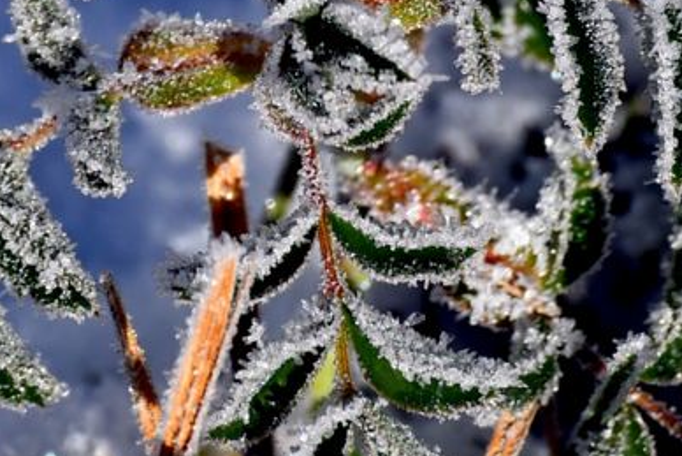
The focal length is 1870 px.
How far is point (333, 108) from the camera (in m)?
0.10
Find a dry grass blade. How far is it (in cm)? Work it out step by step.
Position in the image: (134, 363)
Endpoints: (106, 272), (155, 437)
Apparent span = √((155 - 106)² + (437 - 272)²) = 172 px
True span ≈ 1.1 cm
Distance = focal length × true span / apparent span = 1870 × 1.1 / 172 = 12.0 cm
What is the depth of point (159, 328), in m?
0.14
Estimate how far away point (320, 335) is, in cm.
10.7
